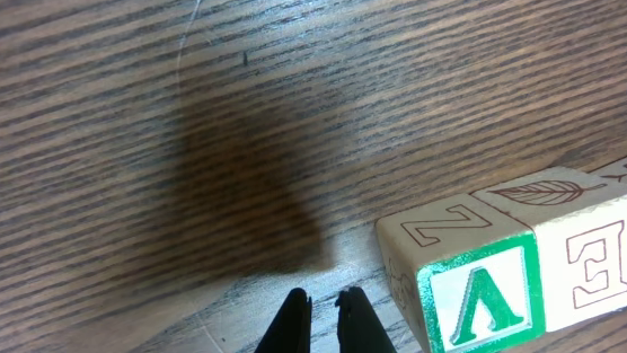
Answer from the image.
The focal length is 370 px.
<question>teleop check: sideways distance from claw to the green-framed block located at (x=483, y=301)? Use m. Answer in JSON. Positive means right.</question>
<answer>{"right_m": 0.039}</answer>
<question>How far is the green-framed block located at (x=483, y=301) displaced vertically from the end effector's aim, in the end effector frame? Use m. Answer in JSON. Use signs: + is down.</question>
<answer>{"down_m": -0.009}</answer>
